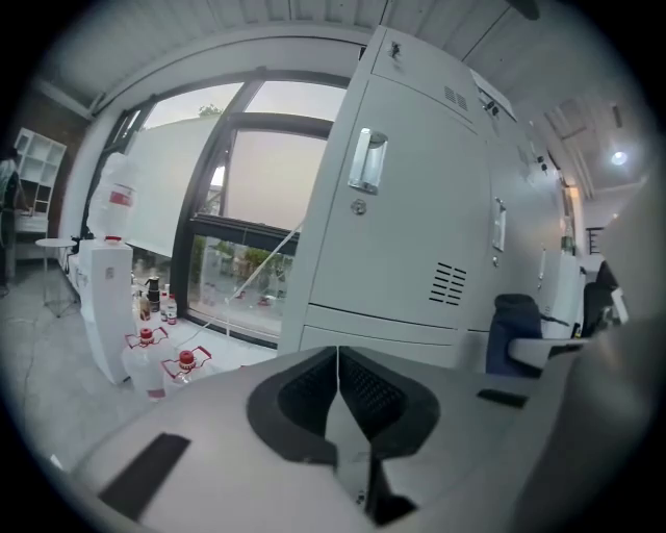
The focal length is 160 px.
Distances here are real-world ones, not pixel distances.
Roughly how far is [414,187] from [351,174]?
3.72 inches

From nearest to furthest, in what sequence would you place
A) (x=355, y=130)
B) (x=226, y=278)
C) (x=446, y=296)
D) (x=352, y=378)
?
1. (x=352, y=378)
2. (x=355, y=130)
3. (x=446, y=296)
4. (x=226, y=278)

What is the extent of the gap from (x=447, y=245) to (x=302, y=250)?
21.5 centimetres

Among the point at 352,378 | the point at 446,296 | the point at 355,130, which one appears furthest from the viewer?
the point at 446,296

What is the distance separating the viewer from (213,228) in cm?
80.8

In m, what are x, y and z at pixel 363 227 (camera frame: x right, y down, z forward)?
(0.037, -0.051, 0.197)

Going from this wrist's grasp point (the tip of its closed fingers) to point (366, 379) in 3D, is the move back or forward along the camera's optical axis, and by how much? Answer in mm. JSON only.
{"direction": "back", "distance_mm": 36}

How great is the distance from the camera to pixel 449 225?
0.682 ft

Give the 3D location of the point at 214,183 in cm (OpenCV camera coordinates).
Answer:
(-86.9, -60.4, 89.3)

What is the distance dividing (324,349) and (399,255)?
0.520 ft

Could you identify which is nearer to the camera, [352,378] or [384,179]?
[352,378]

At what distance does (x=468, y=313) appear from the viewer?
0.728ft

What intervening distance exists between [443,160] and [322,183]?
20.9 centimetres

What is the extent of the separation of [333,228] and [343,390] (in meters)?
0.170

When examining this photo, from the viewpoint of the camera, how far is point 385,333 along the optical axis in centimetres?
20.9

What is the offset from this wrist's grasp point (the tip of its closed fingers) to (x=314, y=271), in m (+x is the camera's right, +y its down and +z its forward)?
(-0.034, -0.048, 0.086)

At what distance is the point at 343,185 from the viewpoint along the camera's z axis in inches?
7.56

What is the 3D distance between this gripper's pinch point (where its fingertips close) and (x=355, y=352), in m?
0.018

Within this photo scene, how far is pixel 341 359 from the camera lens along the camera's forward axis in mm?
97

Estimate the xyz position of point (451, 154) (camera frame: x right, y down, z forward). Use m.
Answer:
(0.201, -0.196, 0.201)

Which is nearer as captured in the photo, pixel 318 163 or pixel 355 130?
pixel 355 130

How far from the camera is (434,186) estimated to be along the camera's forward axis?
202 mm

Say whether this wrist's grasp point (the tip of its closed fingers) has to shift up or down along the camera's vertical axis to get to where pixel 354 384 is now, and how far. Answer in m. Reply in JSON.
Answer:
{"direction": "down", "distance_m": 0.020}

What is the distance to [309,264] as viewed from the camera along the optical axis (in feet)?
0.640

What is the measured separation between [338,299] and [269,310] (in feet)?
2.884

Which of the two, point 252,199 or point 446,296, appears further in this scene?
point 252,199

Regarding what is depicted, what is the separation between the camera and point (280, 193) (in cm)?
93.8
